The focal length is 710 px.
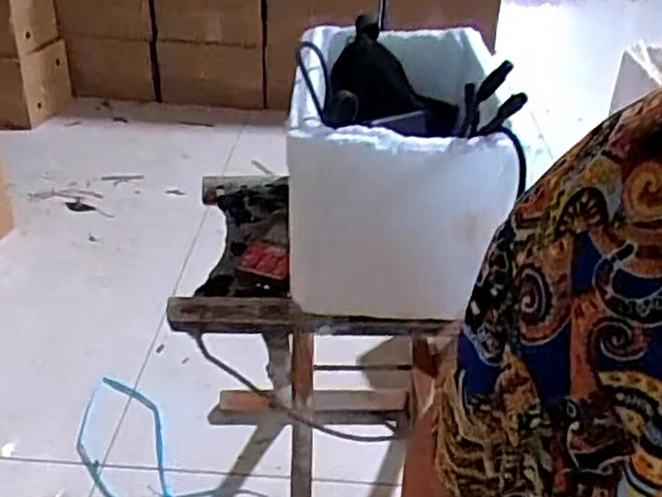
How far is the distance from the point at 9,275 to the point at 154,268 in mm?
307

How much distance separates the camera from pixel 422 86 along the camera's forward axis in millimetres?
825

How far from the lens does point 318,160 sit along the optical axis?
0.552 metres

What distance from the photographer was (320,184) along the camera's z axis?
55.3 centimetres

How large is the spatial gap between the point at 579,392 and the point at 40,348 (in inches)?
44.58

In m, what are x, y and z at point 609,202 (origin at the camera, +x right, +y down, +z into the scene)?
(0.096, -0.016, 0.246)

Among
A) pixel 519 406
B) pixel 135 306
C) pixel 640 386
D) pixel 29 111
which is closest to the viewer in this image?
pixel 640 386

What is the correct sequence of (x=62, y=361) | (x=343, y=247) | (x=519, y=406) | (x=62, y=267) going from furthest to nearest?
1. (x=62, y=267)
2. (x=62, y=361)
3. (x=343, y=247)
4. (x=519, y=406)

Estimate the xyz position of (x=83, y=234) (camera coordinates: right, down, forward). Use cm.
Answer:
(-58.5, -3.3, 168.4)

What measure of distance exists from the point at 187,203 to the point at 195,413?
90.3 cm

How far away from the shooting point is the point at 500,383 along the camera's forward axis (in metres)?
0.306

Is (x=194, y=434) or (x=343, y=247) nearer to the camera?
(x=343, y=247)

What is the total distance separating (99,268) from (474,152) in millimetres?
1128

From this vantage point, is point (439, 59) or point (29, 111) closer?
point (439, 59)

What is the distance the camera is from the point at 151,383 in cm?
115.4

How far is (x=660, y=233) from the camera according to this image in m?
0.235

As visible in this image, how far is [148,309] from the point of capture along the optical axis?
4.420ft

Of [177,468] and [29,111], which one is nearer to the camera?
[177,468]

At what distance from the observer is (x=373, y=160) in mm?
556

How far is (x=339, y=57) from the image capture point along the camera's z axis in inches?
31.79

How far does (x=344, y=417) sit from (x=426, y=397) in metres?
0.234

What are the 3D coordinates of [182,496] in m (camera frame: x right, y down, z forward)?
(-0.200, 0.333, 0.960)

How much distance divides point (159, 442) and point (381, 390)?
33.7 cm
